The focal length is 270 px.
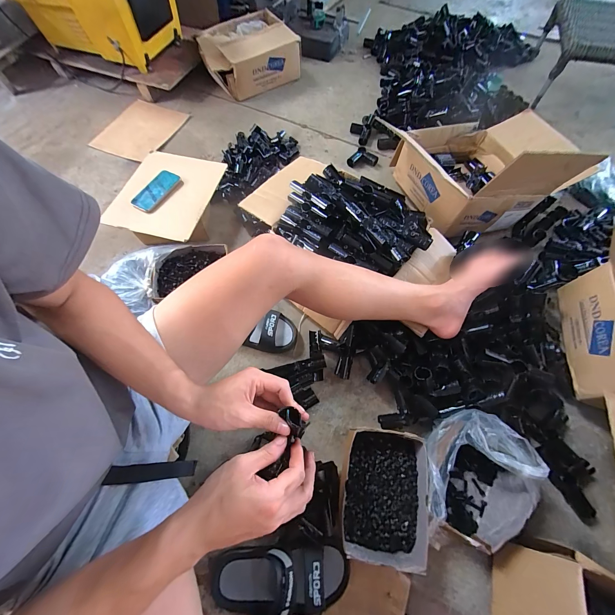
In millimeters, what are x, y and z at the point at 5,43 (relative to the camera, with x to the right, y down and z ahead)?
(-1305, -1143, 1166)

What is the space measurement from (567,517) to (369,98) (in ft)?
4.636

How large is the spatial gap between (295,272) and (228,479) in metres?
0.329

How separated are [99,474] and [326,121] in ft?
4.020

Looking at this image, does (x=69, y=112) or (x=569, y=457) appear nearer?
(x=569, y=457)

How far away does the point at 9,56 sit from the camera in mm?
1183

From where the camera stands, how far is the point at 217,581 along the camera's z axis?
504 millimetres

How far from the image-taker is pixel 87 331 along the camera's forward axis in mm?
325

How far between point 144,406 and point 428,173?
2.765 ft

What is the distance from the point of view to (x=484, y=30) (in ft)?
3.751

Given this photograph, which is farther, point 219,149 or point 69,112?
point 69,112

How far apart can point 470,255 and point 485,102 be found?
2.524ft

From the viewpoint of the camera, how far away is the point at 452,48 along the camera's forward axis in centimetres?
111.4

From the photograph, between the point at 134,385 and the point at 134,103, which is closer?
the point at 134,385

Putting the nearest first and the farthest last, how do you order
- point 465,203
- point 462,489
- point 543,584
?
point 543,584, point 462,489, point 465,203

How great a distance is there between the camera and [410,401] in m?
0.601

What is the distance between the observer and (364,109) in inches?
41.40

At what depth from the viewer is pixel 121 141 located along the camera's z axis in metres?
1.035

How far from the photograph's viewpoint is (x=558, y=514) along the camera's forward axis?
22.19 inches

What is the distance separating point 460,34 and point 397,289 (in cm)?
131.1

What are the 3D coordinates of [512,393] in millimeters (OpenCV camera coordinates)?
(412, 173, 541)

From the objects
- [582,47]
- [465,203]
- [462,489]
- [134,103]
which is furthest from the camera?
[134,103]

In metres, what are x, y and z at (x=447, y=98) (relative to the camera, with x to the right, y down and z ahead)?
(0.442, -0.662, 0.852)
